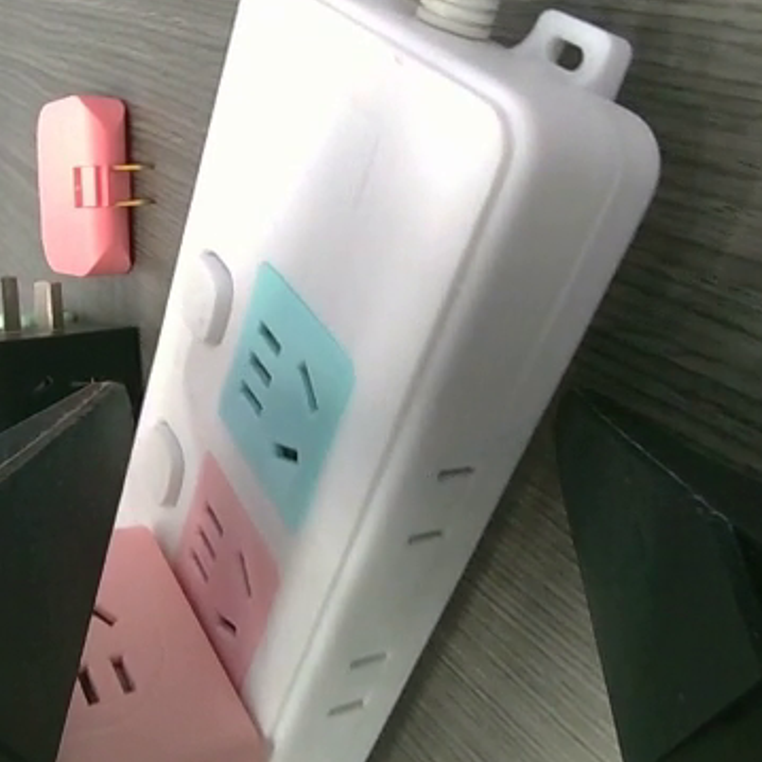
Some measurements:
Is the black plug seen at (1, 376) positioned less than 80 millimetres from the arm's fingertips? Yes or no?
Answer: no
Measure the sideways offset of the white power strip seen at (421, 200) from the jaws. Tell me briefly.
Answer: About 11 millimetres to the right.
What's the z-distance of the white power strip from the camera? Tell me briefly.
Answer: Depth: 105 millimetres.
Determine the axial distance between the fingertips and the pink plug seen at (85, 175). Tell me briefly.
Answer: 139 millimetres from the fingertips.
